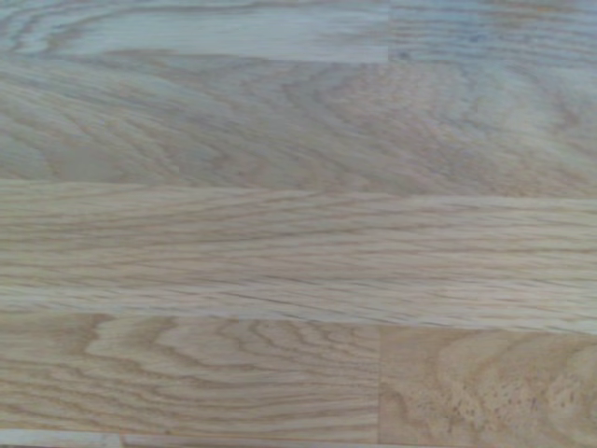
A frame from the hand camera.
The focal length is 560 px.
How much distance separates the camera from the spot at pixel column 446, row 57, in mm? Looks like 220 mm.
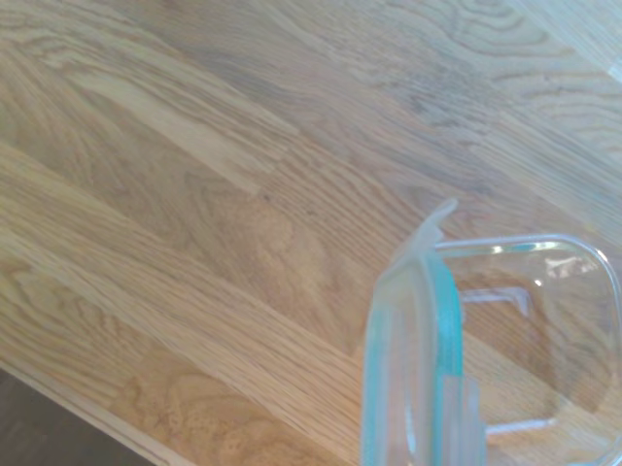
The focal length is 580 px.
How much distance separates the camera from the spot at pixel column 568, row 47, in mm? Looks like 394 mm.
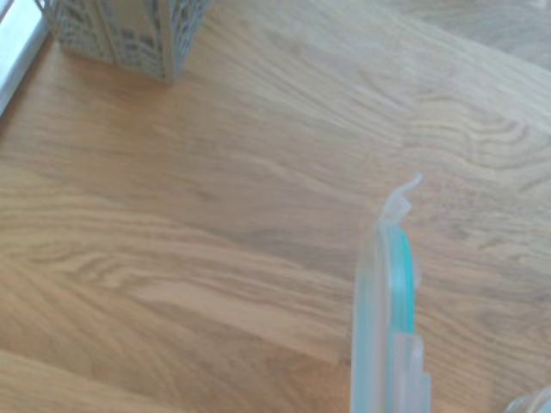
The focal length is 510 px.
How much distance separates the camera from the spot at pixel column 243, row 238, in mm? Looks like 316 mm.
